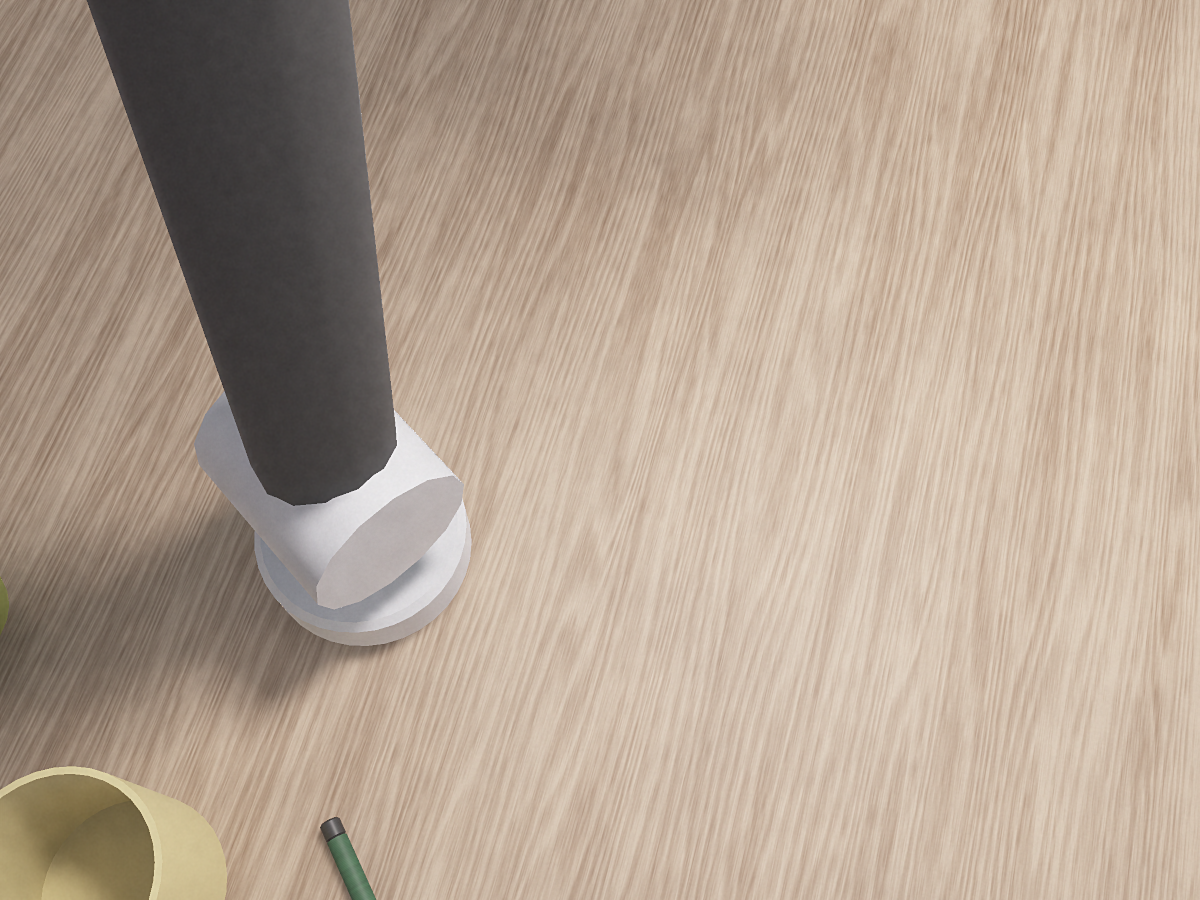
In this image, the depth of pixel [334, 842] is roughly 556 mm.
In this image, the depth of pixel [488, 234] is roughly 701 mm.
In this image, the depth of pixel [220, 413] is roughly 502 mm.
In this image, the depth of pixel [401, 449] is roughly 499 mm.
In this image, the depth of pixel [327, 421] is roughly 428 mm.
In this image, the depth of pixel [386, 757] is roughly 581 mm.
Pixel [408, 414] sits 655 mm from the camera.
